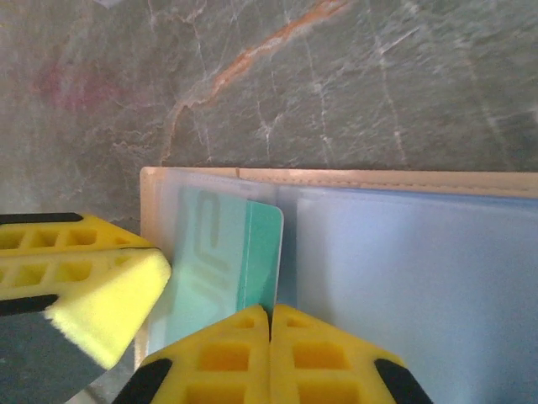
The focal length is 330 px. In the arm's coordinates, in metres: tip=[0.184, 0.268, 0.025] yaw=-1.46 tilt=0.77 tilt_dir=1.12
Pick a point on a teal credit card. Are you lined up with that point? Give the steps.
Teal credit card: pixel (262, 244)
Going straight down, the gripper lands at: (291, 313)
Gap right in the image ~ -0.007 m
Gap up in the image ~ 0.022 m
Image right, in the arm's axes = (cos(yaw), sin(yaw)) = (cos(-1.46), sin(-1.46)) = (0.111, -0.994)
Image up, in the arm's axes = (-sin(yaw), cos(yaw)) = (0.994, 0.111)
Move = gap right * image right + gap up * image up = -0.007 * (0.111, -0.994) + 0.022 * (0.994, 0.111) = (0.021, 0.009) m
Goal = tip + move = (0.184, 0.268) + (0.021, 0.009) = (0.205, 0.277) m
Length of the move = sqrt(0.021**2 + 0.009**2) = 0.023 m
Lined up (within 0.02 m)? 0.023 >= 0.02, so no
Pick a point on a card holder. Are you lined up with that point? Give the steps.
Card holder: pixel (378, 178)
Going straight down, the gripper lands at: (291, 313)
Gap right in the image ~ 0.025 m
Gap up in the image ~ 0.042 m
Image right, in the arm's axes = (cos(yaw), sin(yaw)) = (cos(-1.46), sin(-1.46)) = (0.111, -0.994)
Image up, in the arm's axes = (-sin(yaw), cos(yaw)) = (0.994, 0.111)
Move = gap right * image right + gap up * image up = 0.025 * (0.111, -0.994) + 0.042 * (0.994, 0.111) = (0.045, -0.020) m
Goal = tip + move = (0.184, 0.268) + (0.045, -0.020) = (0.229, 0.248) m
Length of the move = sqrt(0.045**2 + (-0.020)**2) = 0.049 m
Lined up (within 0.02 m)? 0.049 >= 0.02, so no
